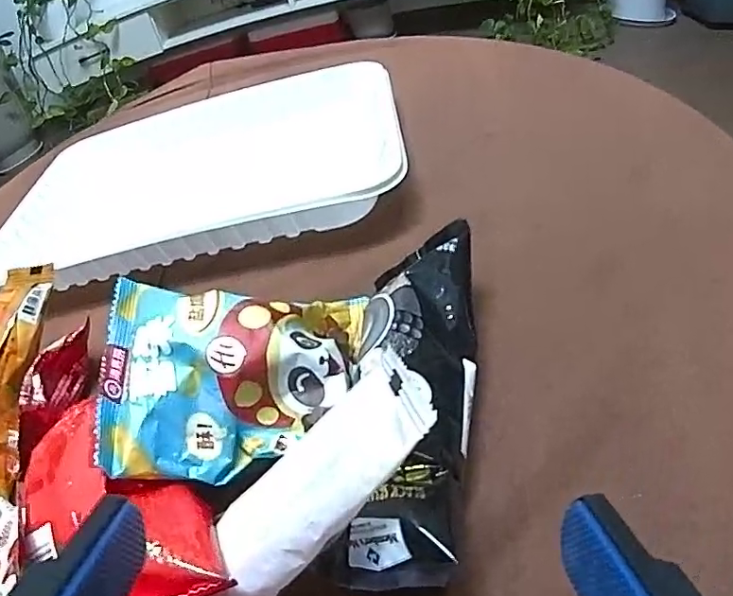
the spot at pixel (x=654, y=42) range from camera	163.5 cm.
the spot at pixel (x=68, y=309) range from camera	29.9 cm.
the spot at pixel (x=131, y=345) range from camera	17.6 cm.
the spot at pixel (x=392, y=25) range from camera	191.3 cm.
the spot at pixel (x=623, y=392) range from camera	18.7 cm.
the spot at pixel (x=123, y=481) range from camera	15.4 cm.
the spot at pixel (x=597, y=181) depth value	28.3 cm.
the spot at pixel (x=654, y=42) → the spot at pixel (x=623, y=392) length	191.4 cm.
